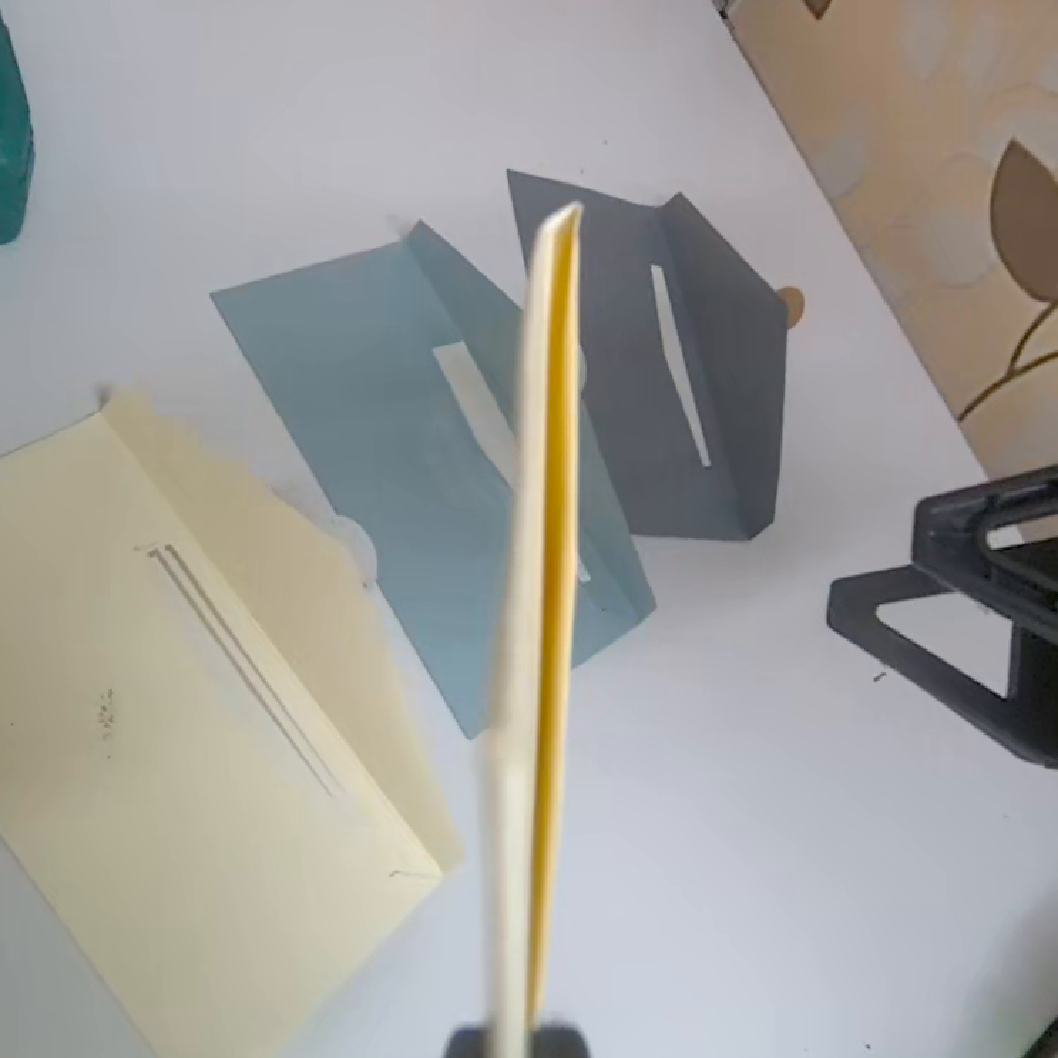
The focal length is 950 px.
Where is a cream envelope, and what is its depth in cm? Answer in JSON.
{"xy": [127, 638], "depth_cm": 34.6}
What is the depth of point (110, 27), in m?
0.464
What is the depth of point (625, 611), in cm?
45.2
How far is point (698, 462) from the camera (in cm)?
51.8
